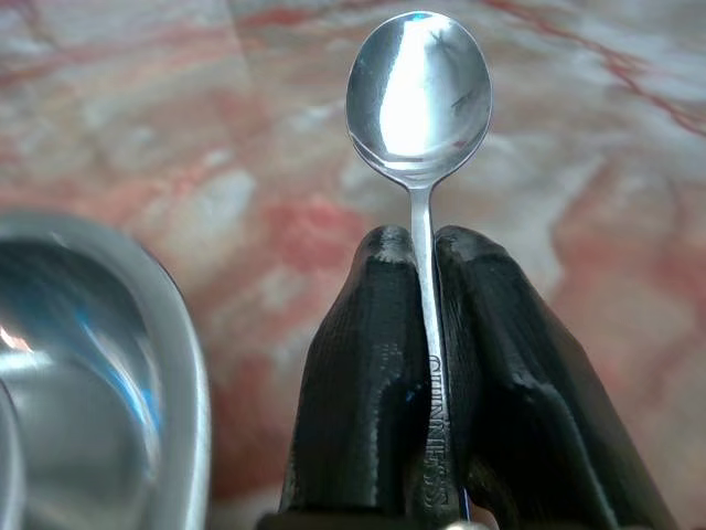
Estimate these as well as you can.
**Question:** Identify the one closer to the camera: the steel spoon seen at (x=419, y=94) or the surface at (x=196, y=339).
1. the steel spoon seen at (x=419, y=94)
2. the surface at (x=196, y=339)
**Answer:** 2

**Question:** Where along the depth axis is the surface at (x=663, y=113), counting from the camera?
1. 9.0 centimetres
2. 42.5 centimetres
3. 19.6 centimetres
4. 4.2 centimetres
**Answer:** 3

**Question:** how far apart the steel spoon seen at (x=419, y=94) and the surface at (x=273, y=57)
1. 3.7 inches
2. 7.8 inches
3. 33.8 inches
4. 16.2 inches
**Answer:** 2

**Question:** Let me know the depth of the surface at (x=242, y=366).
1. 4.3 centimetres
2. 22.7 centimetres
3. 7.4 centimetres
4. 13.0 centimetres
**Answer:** 4

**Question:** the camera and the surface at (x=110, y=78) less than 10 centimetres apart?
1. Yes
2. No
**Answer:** 2

